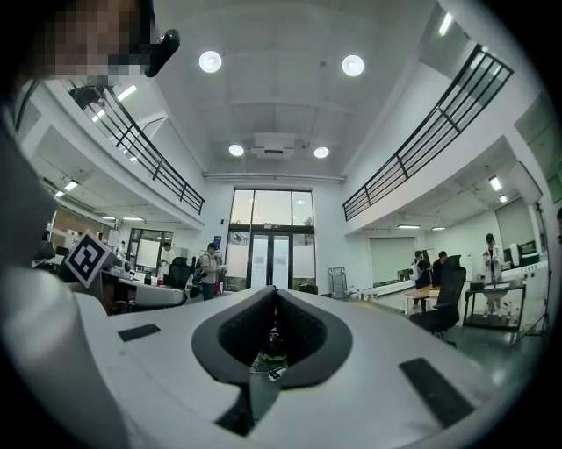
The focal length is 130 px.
Q: Work out how far the spot at pixel (294, 103) is from the camera's viewpoint. Use feet. Digits only.
A: 10.4
Q: Checking: how far is the spot at pixel (364, 264) from my camera right now (feet)? Digits only.
A: 14.2
Q: Where along the depth axis is the spot at pixel (380, 268), counting from the camera (feet)? Digits only.
A: 14.3
Q: Tell me the distance between the camera and the spot at pixel (354, 279). Use feet. Digits only.
A: 13.6
Q: What's the depth to the spot at pixel (283, 161) (feet)? Digits only.
A: 17.3
